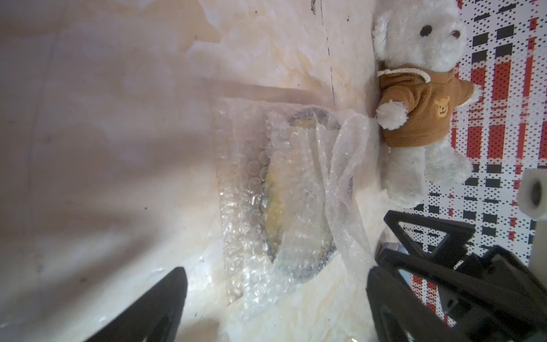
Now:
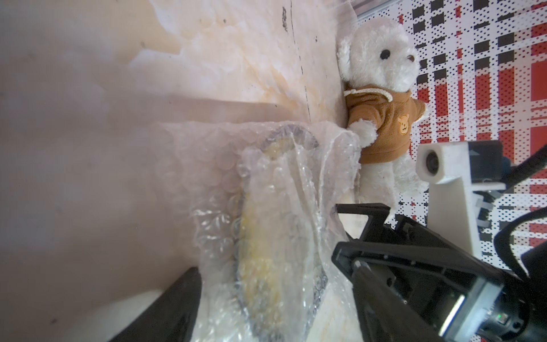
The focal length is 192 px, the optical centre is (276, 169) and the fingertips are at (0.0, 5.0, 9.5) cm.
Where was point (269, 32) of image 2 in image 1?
[297, 17]
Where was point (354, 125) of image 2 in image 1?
[383, 107]
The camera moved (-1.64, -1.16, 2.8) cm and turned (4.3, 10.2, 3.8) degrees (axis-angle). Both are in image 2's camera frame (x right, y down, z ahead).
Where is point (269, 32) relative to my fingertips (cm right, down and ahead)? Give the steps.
Match in image 1: (297, 17)
Lens distortion: small
Without the rotation = (297, 17) rotated by (-4.3, -10.2, -3.8) degrees = (253, 39)
Disparity in x = 253 - 269 = -16 px
Pixels from centre = 253 - 276 = -23 px
Depth = (focal length · move right - pixels from centre · move ahead) / disparity = (192 · (-1.64) - (-23) · 2.8) / (-16) = (-314.88 - (-64.4)) / (-16) = -250.48 / (-16) = 15.7 cm
Right of the camera ≈ -0.5 cm
Down from the camera ≈ -10.5 cm
Offset = (right, down, depth) - fingertips = (-0.5, -10.5, 15.7) - (0.0, 5.0, 9.5) = (-0.5, -15.5, 6.2) cm
Would closing now pinch that exact spot? no
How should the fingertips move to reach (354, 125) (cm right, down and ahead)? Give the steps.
Match in image 1: (383, 107)
Lens distortion: small
Without the rotation = (383, 107) rotated by (-4.3, -10.2, -3.8) degrees = (337, 121)
Disparity in x = 337 - 354 = -17 px
Pixels from centre = 337 - 276 = 61 px
Depth = (focal length · move right - pixels from centre · move ahead) / disparity = (192 · (-1.64) - 61 · 2.8) / (-17) = (-314.88 - 170.8) / (-17) = -485.68 / (-17) = 28.6 cm
Right of the camera ≈ 11.7 cm
Down from the camera ≈ -6.1 cm
Offset = (right, down, depth) - fingertips = (11.7, -6.1, 28.6) - (0.0, 5.0, 9.5) = (11.7, -11.1, 19.1) cm
Would closing now pinch that exact spot? no
